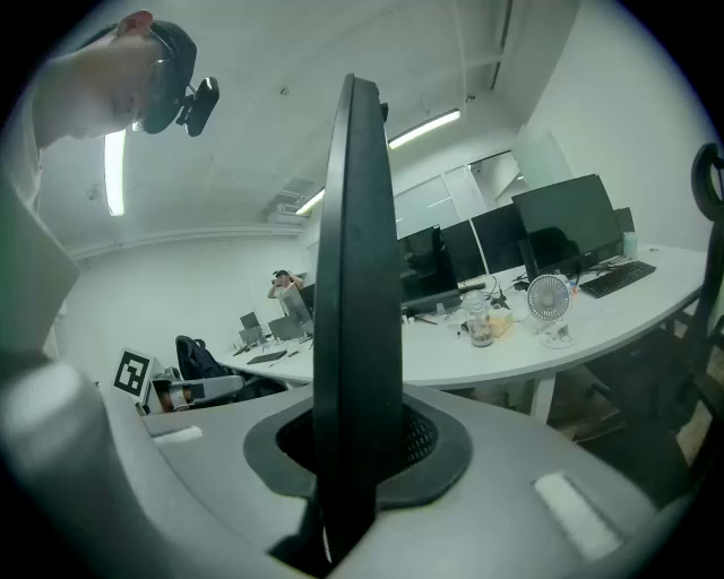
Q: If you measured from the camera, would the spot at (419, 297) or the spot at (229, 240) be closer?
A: the spot at (419, 297)
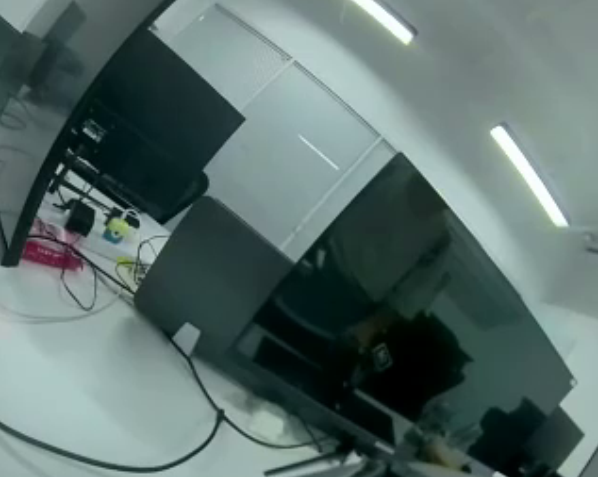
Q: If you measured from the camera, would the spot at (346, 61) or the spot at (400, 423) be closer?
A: the spot at (400, 423)
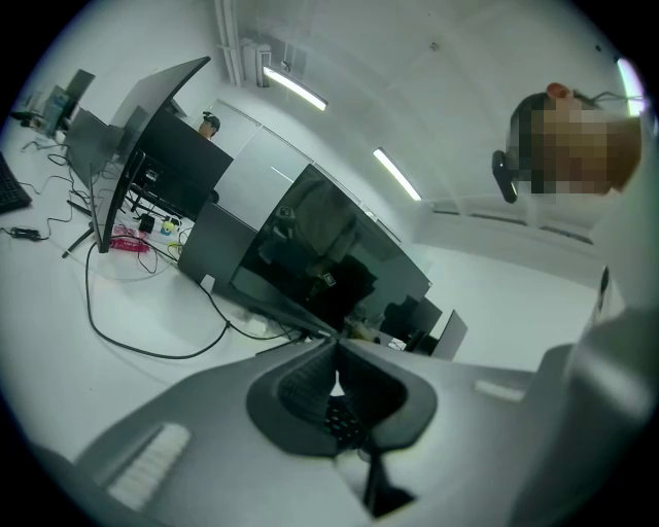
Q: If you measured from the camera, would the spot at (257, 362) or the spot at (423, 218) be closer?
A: the spot at (257, 362)
